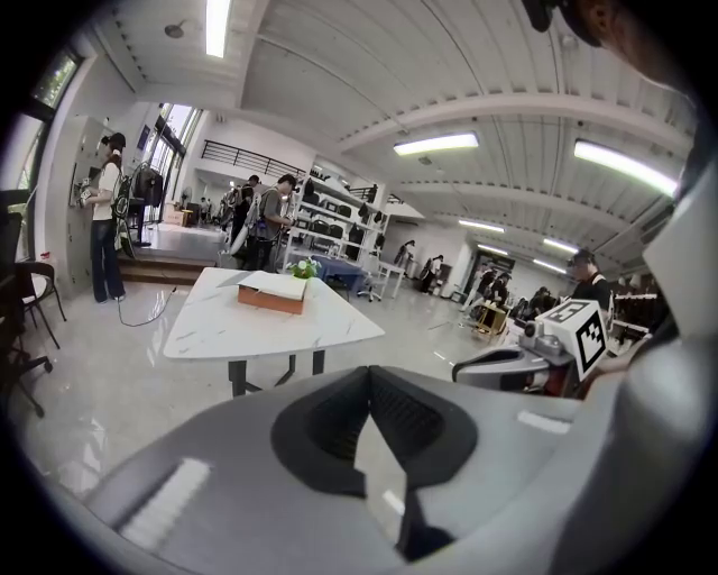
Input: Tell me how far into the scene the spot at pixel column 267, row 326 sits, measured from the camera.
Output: 486 millimetres
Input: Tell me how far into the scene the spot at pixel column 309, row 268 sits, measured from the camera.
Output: 798 millimetres
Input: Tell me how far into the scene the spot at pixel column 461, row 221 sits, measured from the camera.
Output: 4190 millimetres
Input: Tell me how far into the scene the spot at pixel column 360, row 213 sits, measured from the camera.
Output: 3090 millimetres
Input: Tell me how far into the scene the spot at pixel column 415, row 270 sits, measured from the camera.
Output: 5701 millimetres
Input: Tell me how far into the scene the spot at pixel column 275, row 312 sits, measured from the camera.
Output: 574 millimetres
